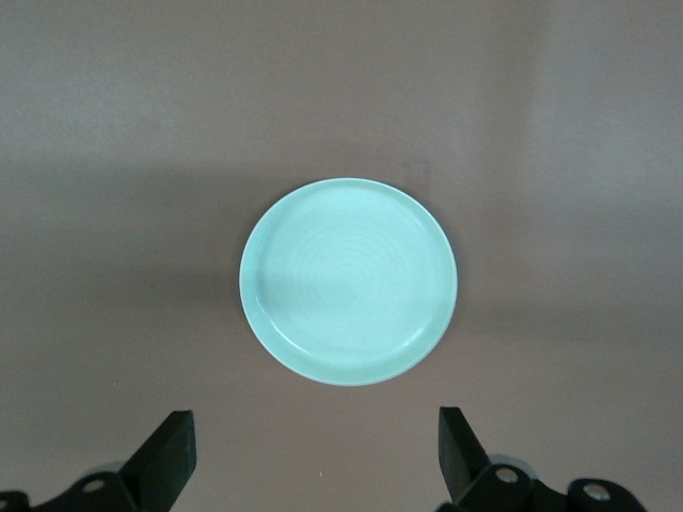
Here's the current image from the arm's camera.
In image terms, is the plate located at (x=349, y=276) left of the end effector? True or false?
False
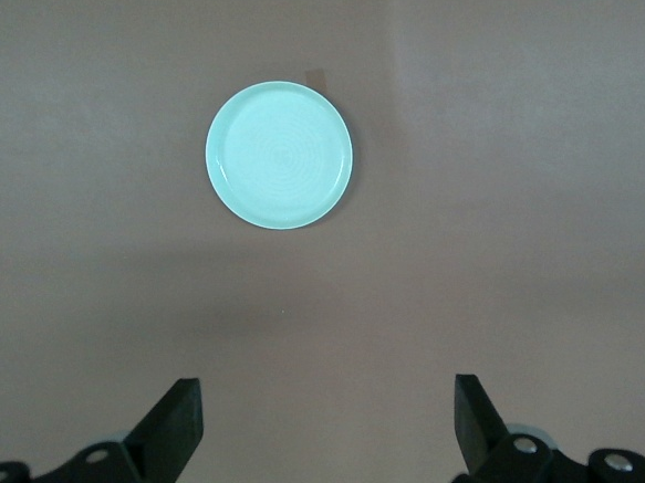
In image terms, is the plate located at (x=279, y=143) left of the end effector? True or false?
True
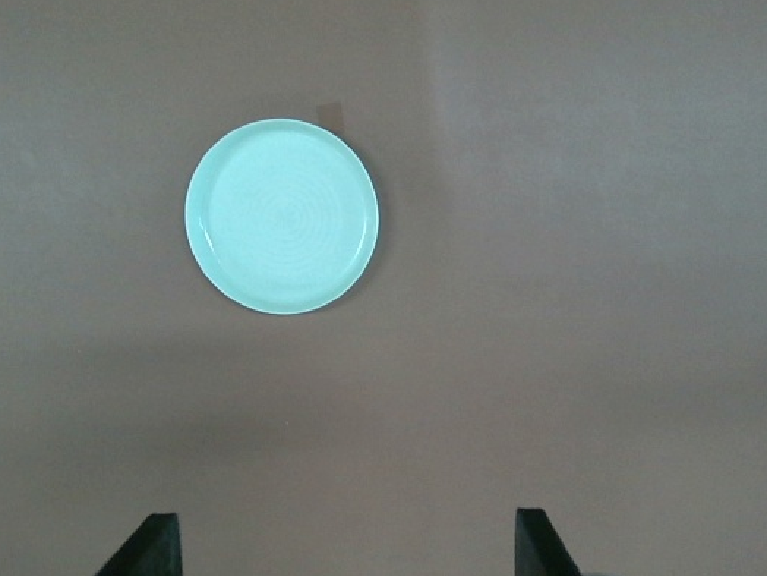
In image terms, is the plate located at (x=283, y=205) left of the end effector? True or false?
True
